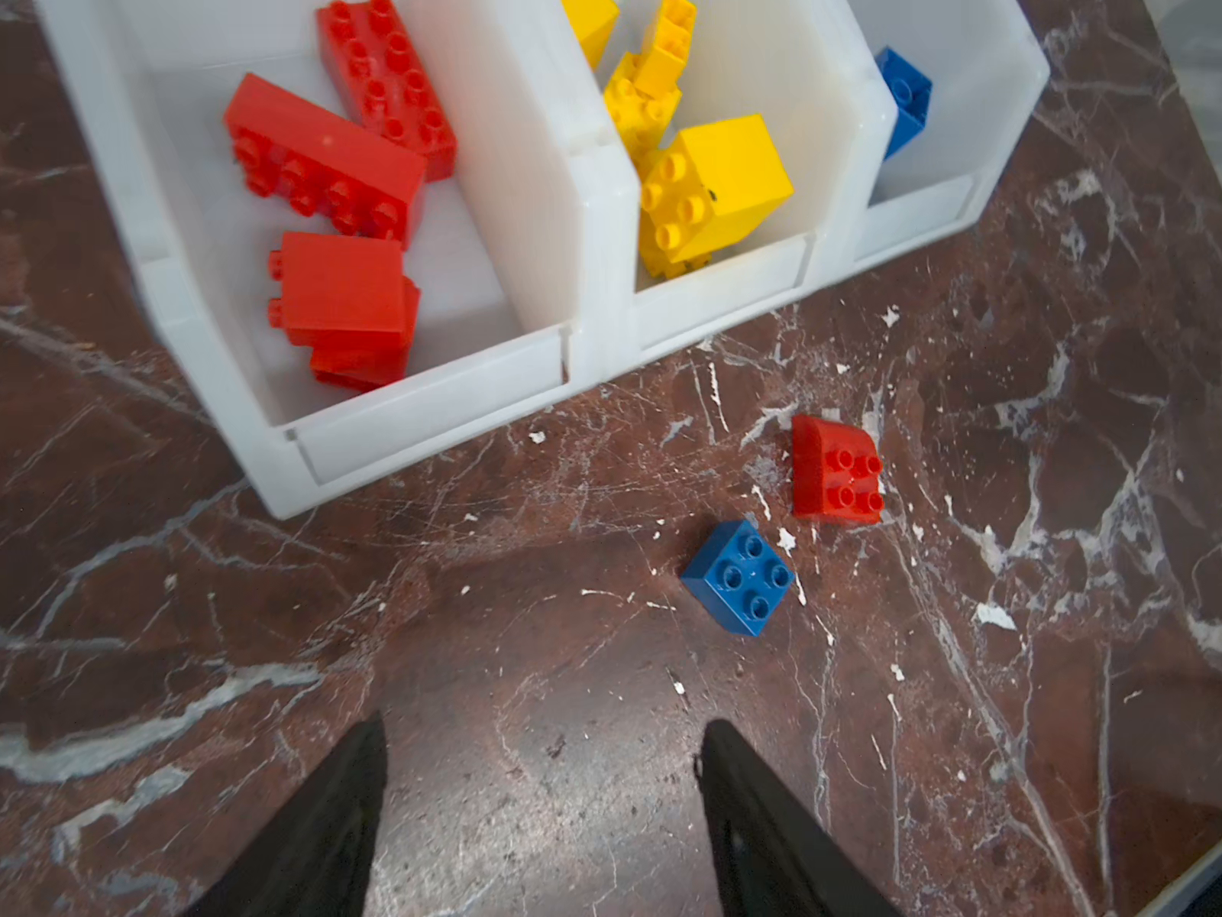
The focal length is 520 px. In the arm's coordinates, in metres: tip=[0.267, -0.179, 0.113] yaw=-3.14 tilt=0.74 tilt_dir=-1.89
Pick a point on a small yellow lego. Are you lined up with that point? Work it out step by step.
Small yellow lego: at (716, 186)
Going straight down, the gripper lands at: (458, 669)
Offset right in the image ≈ 0.074 m
Offset up in the image ≈ 0.155 m
Image right, in the arm's axes = (cos(yaw), sin(yaw)) = (cos(-3.14), sin(-3.14)) = (-1.000, -0.002)
Image up, in the arm's axes = (-sin(yaw), cos(yaw)) = (0.002, -1.000)
Move = offset right * image right + offset up * image up = 0.074 * (-1.000, -0.002) + 0.155 * (0.002, -1.000) = (-0.074, -0.155) m
Target = tip + move = (0.267, -0.179) + (-0.074, -0.155) = (0.193, -0.334) m
Length of the move = sqrt((-0.074)^2 + (-0.155)^2) = 0.172 m
Lined up (within 0.02 m)? 0.172 >= 0.02, so no
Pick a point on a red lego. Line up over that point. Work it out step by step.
Red lego: at (308, 157)
Going straight down, the gripper lands at: (458, 669)
Offset right in the image ≈ -0.062 m
Offset up in the image ≈ 0.161 m
Image right, in the arm's axes = (cos(yaw), sin(yaw)) = (cos(-3.14), sin(-3.14)) = (-1.000, -0.002)
Image up, in the arm's axes = (-sin(yaw), cos(yaw)) = (0.002, -1.000)
Move = offset right * image right + offset up * image up = -0.062 * (-1.000, -0.002) + 0.161 * (0.002, -1.000) = (0.062, -0.161) m
Target = tip + move = (0.267, -0.179) + (0.062, -0.161) = (0.329, -0.340) m
Length of the move = sqrt(0.062^2 + (-0.161)^2) = 0.173 m
Already lined up (within 0.02 m)? 0.173 >= 0.02, so no
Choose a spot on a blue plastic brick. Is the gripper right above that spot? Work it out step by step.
Blue plastic brick: at (736, 578)
Going straight down, the gripper lands at: (458, 669)
Offset right in the image ≈ 0.106 m
Offset up in the image ≈ 0.030 m
Image right, in the arm's axes = (cos(yaw), sin(yaw)) = (cos(-3.14), sin(-3.14)) = (-1.000, -0.002)
Image up, in the arm's axes = (-sin(yaw), cos(yaw)) = (0.002, -1.000)
Move = offset right * image right + offset up * image up = 0.106 * (-1.000, -0.002) + 0.030 * (0.002, -1.000) = (-0.106, -0.030) m
Target = tip + move = (0.267, -0.179) + (-0.106, -0.030) = (0.161, -0.209) m
Length of the move = sqrt((-0.106)^2 + (-0.030)^2) = 0.110 m
Lined up (within 0.02 m)? 0.110 >= 0.02, so no
